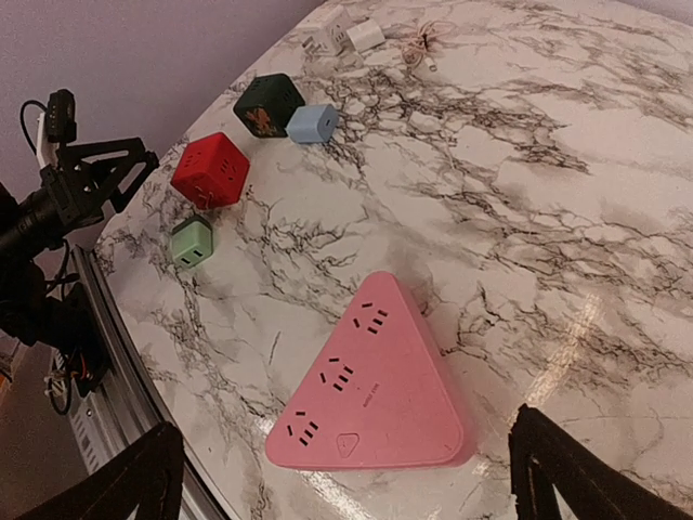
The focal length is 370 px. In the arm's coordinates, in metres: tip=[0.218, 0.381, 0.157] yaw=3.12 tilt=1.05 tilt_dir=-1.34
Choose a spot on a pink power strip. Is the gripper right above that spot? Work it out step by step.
Pink power strip: at (376, 403)
Spot straight below the gripper: (420, 449)
Error right in the picture ≈ -0.026 m
Error up in the picture ≈ 0.029 m
Picture right, in the arm's axes = (cos(yaw), sin(yaw)) = (cos(3.12), sin(3.12)) = (-1.000, 0.022)
Picture up, in the arm's axes = (-sin(yaw), cos(yaw)) = (-0.022, -1.000)
Move = error right · picture right + error up · picture up = -0.026 · (-1.000, 0.022) + 0.029 · (-0.022, -1.000) = (0.025, -0.030) m
Target = tip + move = (0.218, 0.381) + (0.025, -0.030) = (0.243, 0.351) m
Length of the move = √(0.025² + (-0.030)²) = 0.039 m
Lined up (within 0.02 m)? 0.039 ≥ 0.02, so no
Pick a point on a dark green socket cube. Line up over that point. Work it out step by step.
Dark green socket cube: at (271, 100)
Spot straight below the gripper: (420, 449)
Error right in the picture ≈ -0.118 m
Error up in the picture ≈ 0.345 m
Picture right, in the arm's axes = (cos(yaw), sin(yaw)) = (cos(3.12), sin(3.12)) = (-1.000, 0.022)
Picture up, in the arm's axes = (-sin(yaw), cos(yaw)) = (-0.022, -1.000)
Move = error right · picture right + error up · picture up = -0.118 · (-1.000, 0.022) + 0.345 · (-0.022, -1.000) = (0.110, -0.348) m
Target = tip + move = (0.218, 0.381) + (0.110, -0.348) = (0.328, 0.033) m
Length of the move = √(0.110² + (-0.348)²) = 0.365 m
Lined up before the move (within 0.02 m)? 0.365 ≥ 0.02, so no
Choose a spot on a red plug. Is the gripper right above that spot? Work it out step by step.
Red plug: at (212, 168)
Spot straight below the gripper: (420, 449)
Error right in the picture ≈ -0.182 m
Error up in the picture ≈ 0.267 m
Picture right, in the arm's axes = (cos(yaw), sin(yaw)) = (cos(3.12), sin(3.12)) = (-1.000, 0.022)
Picture up, in the arm's axes = (-sin(yaw), cos(yaw)) = (-0.022, -1.000)
Move = error right · picture right + error up · picture up = -0.182 · (-1.000, 0.022) + 0.267 · (-0.022, -1.000) = (0.176, -0.271) m
Target = tip + move = (0.218, 0.381) + (0.176, -0.271) = (0.394, 0.110) m
Length of the move = √(0.176² + (-0.271)²) = 0.323 m
Lined up (within 0.02 m)? 0.323 ≥ 0.02, so no
